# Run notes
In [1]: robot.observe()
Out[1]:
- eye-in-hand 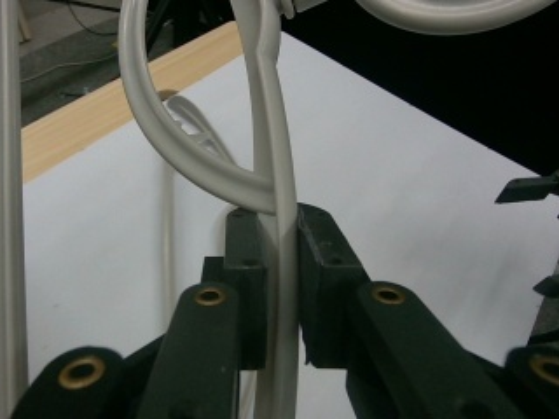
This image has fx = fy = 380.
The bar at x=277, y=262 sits 3.4 inches from the camera.
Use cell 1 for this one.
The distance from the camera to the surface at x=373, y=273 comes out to 16.4 inches.
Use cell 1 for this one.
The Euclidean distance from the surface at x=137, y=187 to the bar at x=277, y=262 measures 14.4 inches.
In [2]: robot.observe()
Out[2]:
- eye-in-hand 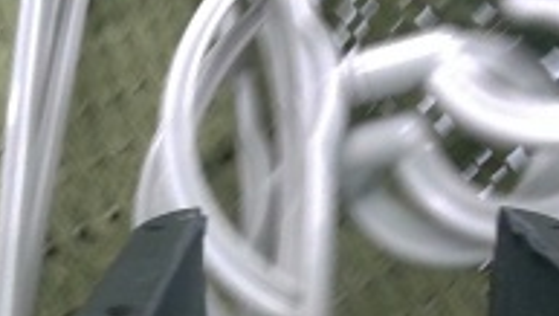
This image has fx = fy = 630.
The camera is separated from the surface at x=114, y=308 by 2.9 inches.
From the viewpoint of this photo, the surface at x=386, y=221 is 6.5 inches away.
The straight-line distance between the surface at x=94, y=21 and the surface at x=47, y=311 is 4.9 inches.
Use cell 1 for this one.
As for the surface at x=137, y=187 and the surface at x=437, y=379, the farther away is the surface at x=137, y=187.
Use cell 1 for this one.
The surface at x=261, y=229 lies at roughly 3.4 inches from the camera.
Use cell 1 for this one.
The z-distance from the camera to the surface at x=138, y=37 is 3.9 inches.
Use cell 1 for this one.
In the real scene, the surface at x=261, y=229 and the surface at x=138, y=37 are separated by 2.4 inches, point to point.
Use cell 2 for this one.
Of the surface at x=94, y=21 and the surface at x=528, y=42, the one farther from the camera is the surface at x=94, y=21.
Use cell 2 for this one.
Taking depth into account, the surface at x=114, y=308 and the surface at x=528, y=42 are 5.2 inches apart.
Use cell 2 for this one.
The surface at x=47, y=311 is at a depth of 8.5 inches.
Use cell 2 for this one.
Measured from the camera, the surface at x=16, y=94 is 9.9 inches away.
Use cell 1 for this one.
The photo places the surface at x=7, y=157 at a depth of 3.9 inches.
